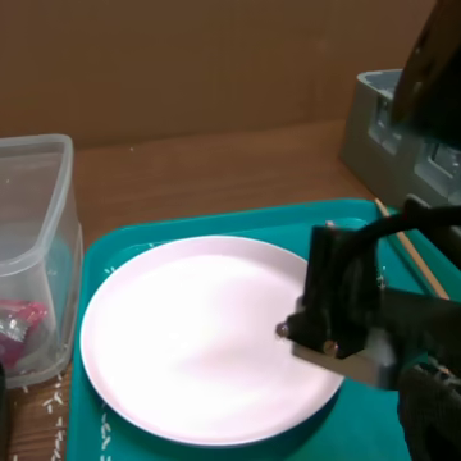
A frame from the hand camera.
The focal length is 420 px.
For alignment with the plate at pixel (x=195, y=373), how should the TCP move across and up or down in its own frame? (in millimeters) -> 5 millimeters to the left / 132 millimeters down.
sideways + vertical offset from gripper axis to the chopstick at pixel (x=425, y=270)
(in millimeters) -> 184 millimeters to the right / 107 millimeters down.
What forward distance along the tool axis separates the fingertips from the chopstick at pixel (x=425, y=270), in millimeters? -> About 222 millimeters.
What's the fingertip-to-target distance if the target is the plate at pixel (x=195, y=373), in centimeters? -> About 18.8 centimeters.
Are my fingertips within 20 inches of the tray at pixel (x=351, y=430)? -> Yes.
